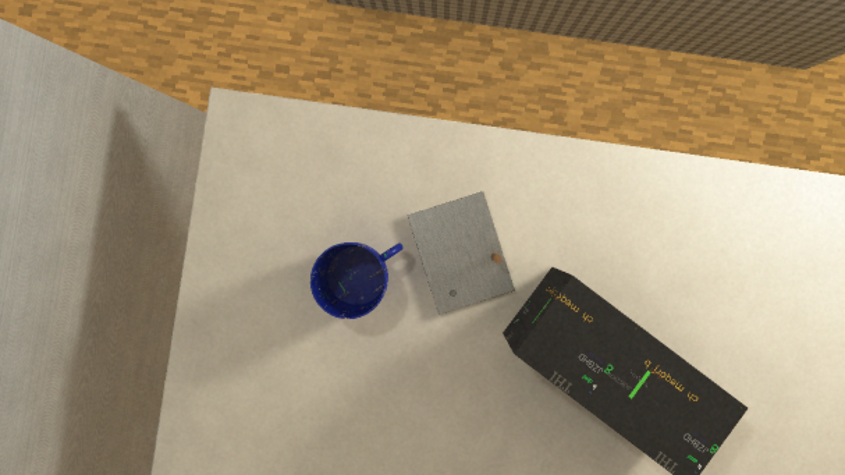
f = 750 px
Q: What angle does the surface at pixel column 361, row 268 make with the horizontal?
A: 0°
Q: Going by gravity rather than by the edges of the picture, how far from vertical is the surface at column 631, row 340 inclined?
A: 90°
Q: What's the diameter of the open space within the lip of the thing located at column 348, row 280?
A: 86 mm
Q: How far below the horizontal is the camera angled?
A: 88°
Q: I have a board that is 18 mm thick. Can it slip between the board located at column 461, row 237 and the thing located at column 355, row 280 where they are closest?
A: Yes
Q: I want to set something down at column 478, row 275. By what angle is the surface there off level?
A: 0°
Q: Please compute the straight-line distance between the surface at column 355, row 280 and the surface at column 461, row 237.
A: 149 mm
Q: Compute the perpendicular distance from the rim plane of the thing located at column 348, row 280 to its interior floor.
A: 87 mm
